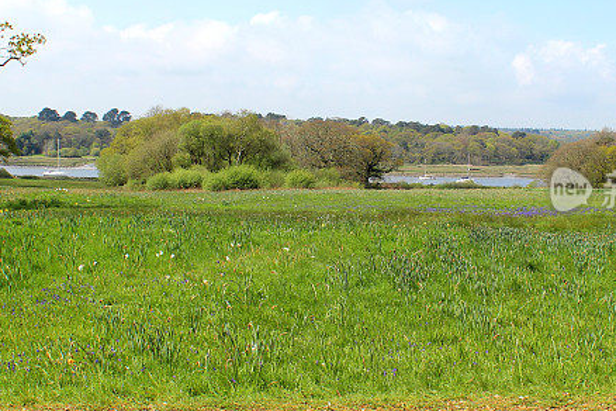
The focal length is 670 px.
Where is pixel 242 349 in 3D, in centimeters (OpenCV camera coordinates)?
(-74, 162, 760)

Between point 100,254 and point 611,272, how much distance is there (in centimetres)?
837

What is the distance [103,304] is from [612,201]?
33.0 m

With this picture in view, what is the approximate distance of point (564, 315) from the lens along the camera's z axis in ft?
29.6

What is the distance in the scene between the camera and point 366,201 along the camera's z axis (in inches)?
1412

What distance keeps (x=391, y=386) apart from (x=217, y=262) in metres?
4.63

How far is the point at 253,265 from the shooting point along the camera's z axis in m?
10.6

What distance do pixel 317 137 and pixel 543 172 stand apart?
26289 mm

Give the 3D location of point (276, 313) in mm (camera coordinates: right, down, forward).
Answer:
(-419, 1412, 8845)

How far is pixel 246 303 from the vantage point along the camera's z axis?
9.10 metres

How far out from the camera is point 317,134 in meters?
76.2

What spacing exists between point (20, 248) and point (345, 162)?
6480 centimetres

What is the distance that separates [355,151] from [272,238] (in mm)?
62898

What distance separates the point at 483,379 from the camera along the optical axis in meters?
7.11

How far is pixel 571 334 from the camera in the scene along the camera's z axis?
8452 mm

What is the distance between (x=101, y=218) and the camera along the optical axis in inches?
538

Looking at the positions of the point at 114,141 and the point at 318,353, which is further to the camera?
the point at 114,141

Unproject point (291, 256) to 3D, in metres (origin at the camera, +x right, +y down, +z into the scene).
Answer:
(-0.27, 0.84, 11.04)

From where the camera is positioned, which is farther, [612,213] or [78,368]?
[612,213]

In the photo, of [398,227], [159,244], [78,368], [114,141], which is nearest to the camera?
[78,368]

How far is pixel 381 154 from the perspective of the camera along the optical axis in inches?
3044

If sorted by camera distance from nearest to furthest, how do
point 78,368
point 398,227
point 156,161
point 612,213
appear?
point 78,368
point 398,227
point 612,213
point 156,161

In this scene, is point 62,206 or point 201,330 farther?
point 62,206
